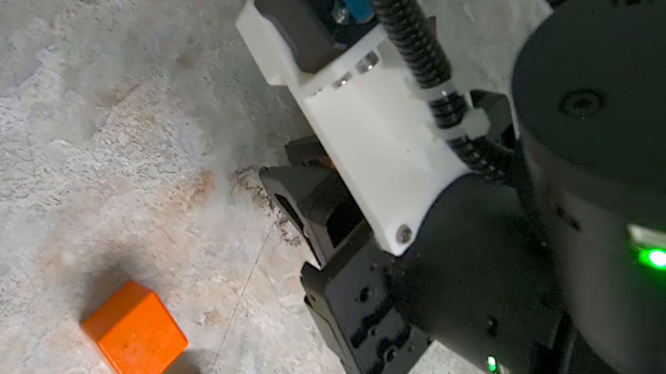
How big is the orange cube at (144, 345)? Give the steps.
Real span ≈ 3.7 cm
Endpoints: (108, 298), (165, 371)
Span in pixels = √((165 - 108)² + (371 - 298)²) = 93 px
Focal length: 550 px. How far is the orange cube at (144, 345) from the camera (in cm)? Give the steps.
Depth = focal length × real span / span in pixels = 550 × 3.7 / 93 = 21.9 cm
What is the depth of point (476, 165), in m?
0.174
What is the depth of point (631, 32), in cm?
10.2
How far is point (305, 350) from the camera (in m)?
0.298
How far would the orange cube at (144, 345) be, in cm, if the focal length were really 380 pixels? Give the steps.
Depth = focal length × real span / span in pixels = 380 × 3.7 / 93 = 15.1 cm
